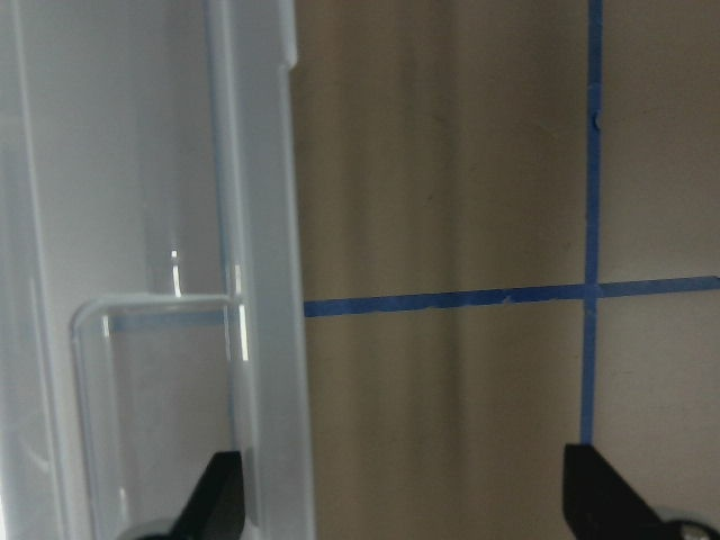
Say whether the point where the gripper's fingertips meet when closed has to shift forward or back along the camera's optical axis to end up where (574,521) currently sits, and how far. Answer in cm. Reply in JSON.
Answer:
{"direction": "back", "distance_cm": 2.1}

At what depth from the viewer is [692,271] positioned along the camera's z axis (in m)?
0.372

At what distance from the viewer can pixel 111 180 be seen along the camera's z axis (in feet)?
0.960

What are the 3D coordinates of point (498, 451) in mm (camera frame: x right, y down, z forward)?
(94, 125, 359)

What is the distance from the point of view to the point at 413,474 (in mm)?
349

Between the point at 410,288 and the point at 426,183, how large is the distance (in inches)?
2.63

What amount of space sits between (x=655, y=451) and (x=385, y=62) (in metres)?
0.335

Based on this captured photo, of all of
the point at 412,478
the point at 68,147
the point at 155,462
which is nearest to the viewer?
the point at 68,147

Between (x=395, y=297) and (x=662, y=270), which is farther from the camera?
(x=662, y=270)

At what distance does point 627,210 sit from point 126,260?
0.323 m

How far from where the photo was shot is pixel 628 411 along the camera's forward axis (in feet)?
1.231

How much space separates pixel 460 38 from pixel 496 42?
0.94 inches

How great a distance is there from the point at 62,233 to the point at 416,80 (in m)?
0.223

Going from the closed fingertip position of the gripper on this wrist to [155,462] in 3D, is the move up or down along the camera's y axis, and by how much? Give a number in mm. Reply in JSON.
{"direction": "down", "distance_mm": 56}

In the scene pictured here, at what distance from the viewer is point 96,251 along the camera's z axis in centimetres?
29.4

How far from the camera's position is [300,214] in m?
0.315

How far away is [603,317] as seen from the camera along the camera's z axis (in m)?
0.363

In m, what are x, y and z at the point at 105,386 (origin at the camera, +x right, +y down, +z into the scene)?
(-0.148, 0.067, 0.301)

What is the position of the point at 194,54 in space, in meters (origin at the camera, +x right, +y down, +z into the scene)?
(-0.095, -0.121, 0.294)

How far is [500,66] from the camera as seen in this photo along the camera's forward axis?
1.079 feet

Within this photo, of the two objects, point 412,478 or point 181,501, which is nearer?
point 181,501

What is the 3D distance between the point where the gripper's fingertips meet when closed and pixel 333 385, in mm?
174

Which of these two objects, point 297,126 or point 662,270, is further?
point 662,270

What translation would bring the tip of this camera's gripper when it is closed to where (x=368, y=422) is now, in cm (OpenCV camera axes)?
(-0.8, 4.1, 17.8)

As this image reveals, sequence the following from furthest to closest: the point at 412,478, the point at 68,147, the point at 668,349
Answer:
the point at 668,349 > the point at 412,478 > the point at 68,147

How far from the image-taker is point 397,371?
1.111 feet

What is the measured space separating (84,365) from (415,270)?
7.97 inches
